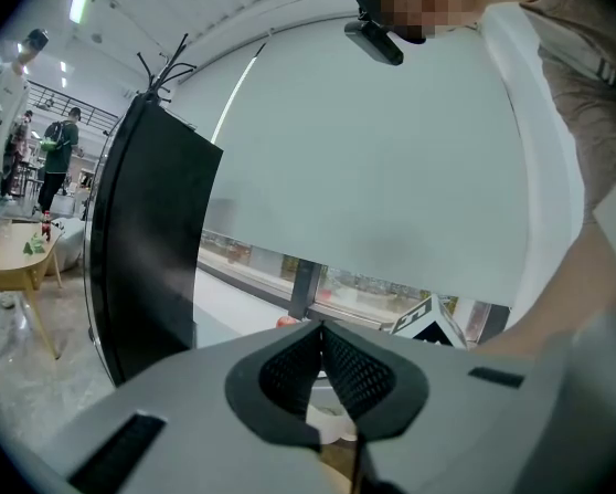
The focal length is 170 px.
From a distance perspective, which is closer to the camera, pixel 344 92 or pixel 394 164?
pixel 394 164

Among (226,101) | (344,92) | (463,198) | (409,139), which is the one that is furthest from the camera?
(226,101)

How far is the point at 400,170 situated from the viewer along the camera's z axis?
0.547 m

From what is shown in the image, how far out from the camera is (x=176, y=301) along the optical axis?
0.569 m

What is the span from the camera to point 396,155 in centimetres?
54.9

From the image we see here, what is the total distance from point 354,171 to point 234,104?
3.465ft

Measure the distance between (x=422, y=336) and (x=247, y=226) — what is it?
0.814 metres

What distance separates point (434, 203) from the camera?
50.1 cm

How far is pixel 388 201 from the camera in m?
0.566

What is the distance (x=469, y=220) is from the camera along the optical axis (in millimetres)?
449

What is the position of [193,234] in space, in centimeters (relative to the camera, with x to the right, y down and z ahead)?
(-45.7, -4.5, 60.2)

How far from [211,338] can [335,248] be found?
25.92 inches

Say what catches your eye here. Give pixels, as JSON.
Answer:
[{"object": "wooden table", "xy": [3, 262]}]

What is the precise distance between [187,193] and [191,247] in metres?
0.208

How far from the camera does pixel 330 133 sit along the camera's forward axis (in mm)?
653

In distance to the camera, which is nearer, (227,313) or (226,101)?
(227,313)

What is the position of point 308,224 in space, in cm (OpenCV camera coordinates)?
(0.2, -9.1, 68.3)

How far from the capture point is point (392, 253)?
0.559 meters
